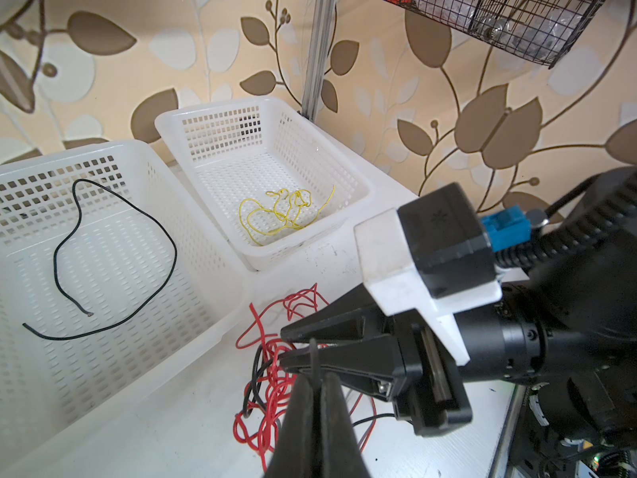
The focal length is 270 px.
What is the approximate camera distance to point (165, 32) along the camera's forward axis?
44.5cm

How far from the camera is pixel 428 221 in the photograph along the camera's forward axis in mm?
99

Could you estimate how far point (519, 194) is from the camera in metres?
0.567

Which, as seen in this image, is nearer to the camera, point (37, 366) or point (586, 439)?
point (37, 366)

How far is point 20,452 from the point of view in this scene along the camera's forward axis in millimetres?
236

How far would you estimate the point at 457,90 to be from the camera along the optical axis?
556 mm

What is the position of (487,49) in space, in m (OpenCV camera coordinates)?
(0.313, -0.330, 0.494)

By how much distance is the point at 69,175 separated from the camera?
38.3 cm

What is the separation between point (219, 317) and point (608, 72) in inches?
26.85

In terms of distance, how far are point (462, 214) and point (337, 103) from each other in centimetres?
75.6

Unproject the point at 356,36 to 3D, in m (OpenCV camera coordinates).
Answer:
(0.091, -0.455, 0.641)

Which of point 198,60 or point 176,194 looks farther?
point 198,60

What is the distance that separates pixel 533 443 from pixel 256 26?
31.89 inches

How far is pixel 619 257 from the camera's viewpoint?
112mm

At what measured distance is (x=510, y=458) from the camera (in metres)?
0.339

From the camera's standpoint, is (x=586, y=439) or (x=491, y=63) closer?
(x=586, y=439)

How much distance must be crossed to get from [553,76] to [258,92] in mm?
590

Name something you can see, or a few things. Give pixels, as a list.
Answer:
- yellow cable (287, 209)
